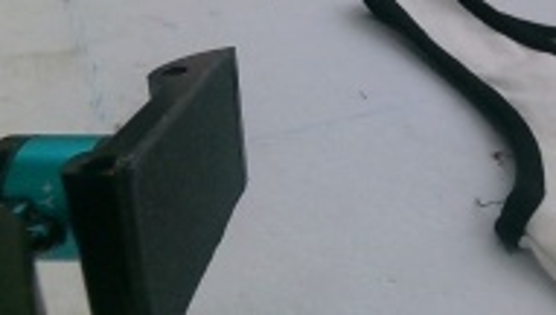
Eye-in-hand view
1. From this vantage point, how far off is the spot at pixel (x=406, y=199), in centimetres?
19.5 cm.
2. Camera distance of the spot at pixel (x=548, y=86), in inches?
9.8 in.
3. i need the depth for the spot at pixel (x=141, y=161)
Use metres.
0.075 m.
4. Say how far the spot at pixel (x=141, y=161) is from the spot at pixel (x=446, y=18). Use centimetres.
25.2 cm.
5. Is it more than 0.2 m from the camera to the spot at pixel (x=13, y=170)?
No.
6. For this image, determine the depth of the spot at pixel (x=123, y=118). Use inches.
9.1 in.
